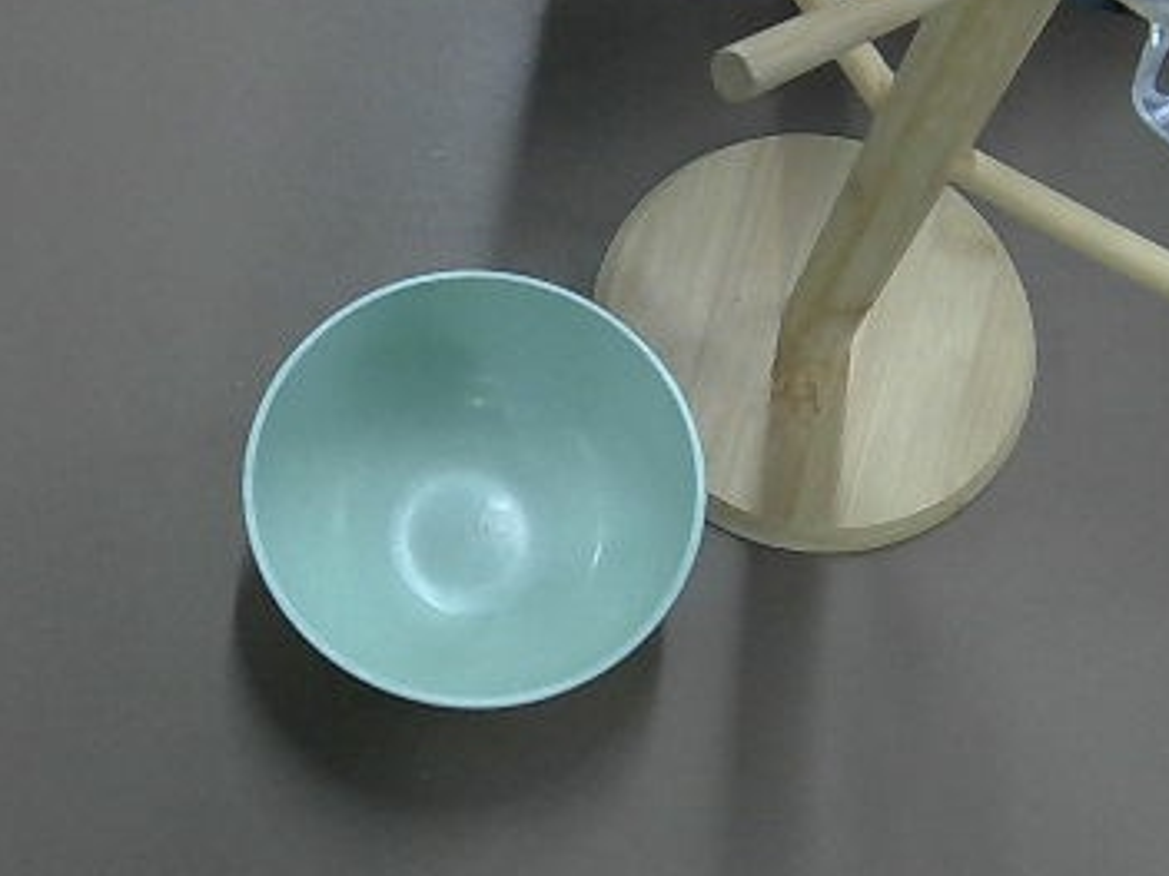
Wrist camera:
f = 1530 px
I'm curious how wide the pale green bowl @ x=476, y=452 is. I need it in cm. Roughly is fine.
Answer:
About 13 centimeters.
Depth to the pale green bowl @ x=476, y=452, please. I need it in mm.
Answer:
About 497 millimeters.
